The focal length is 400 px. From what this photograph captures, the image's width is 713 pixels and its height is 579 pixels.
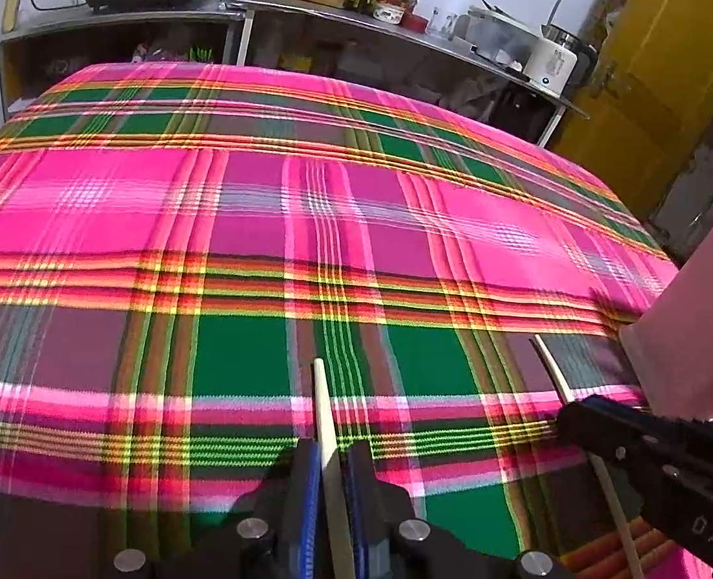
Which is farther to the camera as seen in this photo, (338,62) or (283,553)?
(338,62)

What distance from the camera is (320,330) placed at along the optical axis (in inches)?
6.23

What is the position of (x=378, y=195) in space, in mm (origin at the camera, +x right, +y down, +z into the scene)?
(14, -59, 244)

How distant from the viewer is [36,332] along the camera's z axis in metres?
0.115

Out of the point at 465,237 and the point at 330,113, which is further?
the point at 330,113

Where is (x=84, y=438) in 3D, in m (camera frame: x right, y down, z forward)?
(-0.087, 0.044, 0.098)

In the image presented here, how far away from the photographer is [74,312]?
0.416 ft

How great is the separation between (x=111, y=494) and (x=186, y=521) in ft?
0.084

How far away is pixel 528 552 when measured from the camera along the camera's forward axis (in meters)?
0.062

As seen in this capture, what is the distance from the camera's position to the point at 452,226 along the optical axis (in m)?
0.245

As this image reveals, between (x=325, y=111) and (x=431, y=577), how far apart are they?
35.5cm

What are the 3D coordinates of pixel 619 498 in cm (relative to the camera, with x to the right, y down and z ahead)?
(13.0, 9.4, 14.1)

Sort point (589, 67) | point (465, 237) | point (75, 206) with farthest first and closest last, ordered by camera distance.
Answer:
point (589, 67) > point (465, 237) > point (75, 206)

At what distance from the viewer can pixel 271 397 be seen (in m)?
0.131

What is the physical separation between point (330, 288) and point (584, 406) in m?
0.126

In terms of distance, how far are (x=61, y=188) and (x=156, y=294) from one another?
0.107 metres

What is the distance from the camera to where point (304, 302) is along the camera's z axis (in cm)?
16.6

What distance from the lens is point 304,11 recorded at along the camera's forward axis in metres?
0.830

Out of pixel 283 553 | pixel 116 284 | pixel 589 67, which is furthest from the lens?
pixel 589 67

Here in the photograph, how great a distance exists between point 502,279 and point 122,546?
22.2cm

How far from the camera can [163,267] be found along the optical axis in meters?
0.155

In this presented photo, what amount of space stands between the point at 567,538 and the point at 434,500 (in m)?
0.067

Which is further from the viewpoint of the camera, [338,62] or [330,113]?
[338,62]
